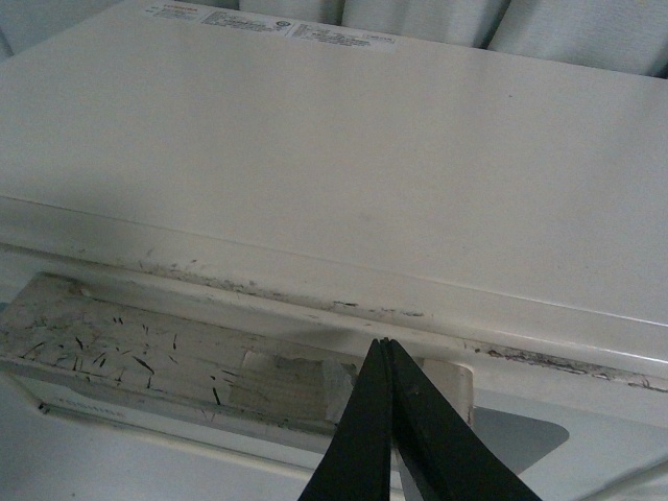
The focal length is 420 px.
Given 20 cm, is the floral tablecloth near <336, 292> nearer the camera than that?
I don't see the floral tablecloth anywhere in the frame.
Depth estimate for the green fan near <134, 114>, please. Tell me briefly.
I don't see the green fan anywhere in the frame.
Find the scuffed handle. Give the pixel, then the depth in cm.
<156, 355>, 10.8 cm
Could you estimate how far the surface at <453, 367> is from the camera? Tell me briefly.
It's 10.9 cm away.
